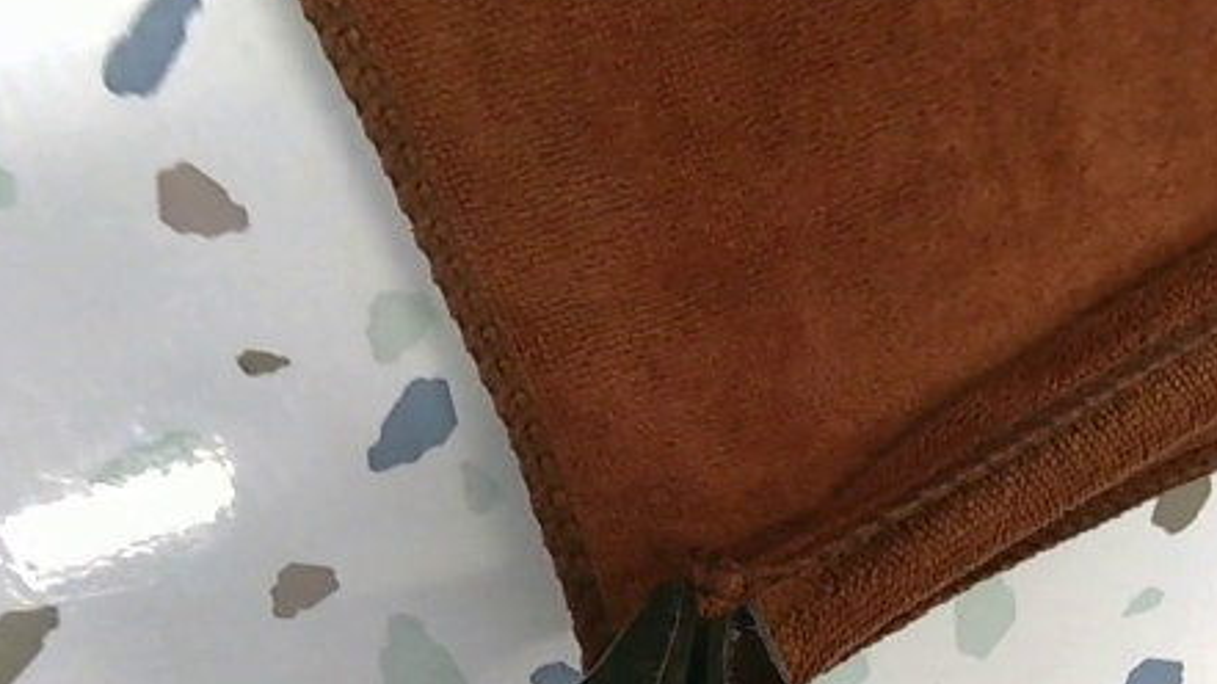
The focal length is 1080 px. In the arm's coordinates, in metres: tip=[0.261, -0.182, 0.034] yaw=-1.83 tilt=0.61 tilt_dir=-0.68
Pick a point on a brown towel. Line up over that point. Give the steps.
Brown towel: at (914, 158)
Going straight down, the gripper lands at: (678, 562)
Offset right in the picture ≈ 0.036 m
Offset up in the picture ≈ 0.059 m
Picture right, in the arm's axes = (cos(yaw), sin(yaw)) = (cos(-1.83), sin(-1.83)) = (-0.256, -0.967)
Picture up, in the arm's axes = (-sin(yaw), cos(yaw)) = (0.967, -0.256)
Move = offset right × picture right + offset up × picture up = 0.036 × (-0.256, -0.967) + 0.059 × (0.967, -0.256) = (0.048, -0.050) m
Goal = tip + move = (0.261, -0.182) + (0.048, -0.050) = (0.309, -0.232) m
Length of the move = √(0.048² + (-0.050)²) = 0.069 m
Lined up before moving (within 0.02 m)? 0.069 ≥ 0.02, so no
